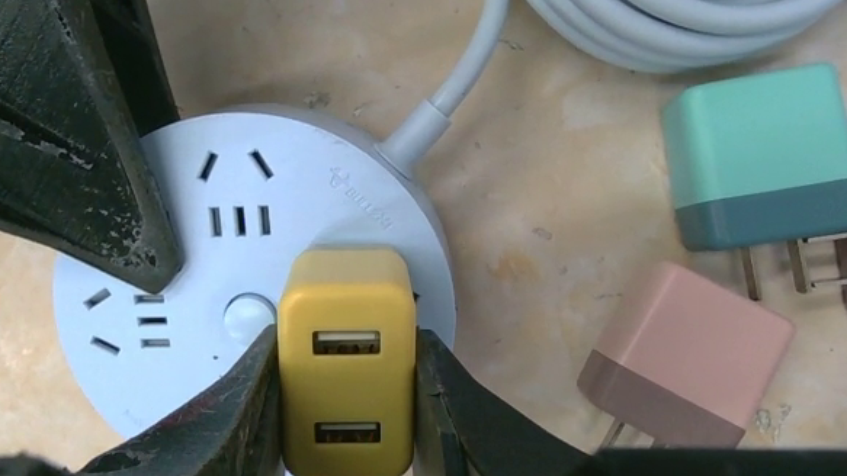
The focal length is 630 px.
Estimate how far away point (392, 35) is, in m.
0.205
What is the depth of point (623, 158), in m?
0.194
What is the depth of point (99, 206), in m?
0.146
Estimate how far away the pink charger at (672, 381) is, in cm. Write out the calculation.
Actual size ~ 4.4 cm
Endpoints: (647, 434), (720, 287)
Size in the image = sqrt((720 - 647)**2 + (434 - 287)**2) = 164 px
Depth = focal length * actual size / size in the image = 630 * 4.4 / 164 = 16.9 cm
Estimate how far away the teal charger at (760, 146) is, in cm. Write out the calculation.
Actual size ~ 4.4 cm
Endpoints: (749, 76), (775, 241)
Size in the image = sqrt((775 - 749)**2 + (241 - 76)**2) = 167 px
Depth = focal length * actual size / size in the image = 630 * 4.4 / 167 = 16.6 cm
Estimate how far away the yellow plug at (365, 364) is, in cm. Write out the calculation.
Actual size ~ 2.5 cm
Endpoints: (279, 364), (414, 364)
Size in the image = 414 - 279 = 135 px
Depth = focal length * actual size / size in the image = 630 * 2.5 / 135 = 11.7 cm
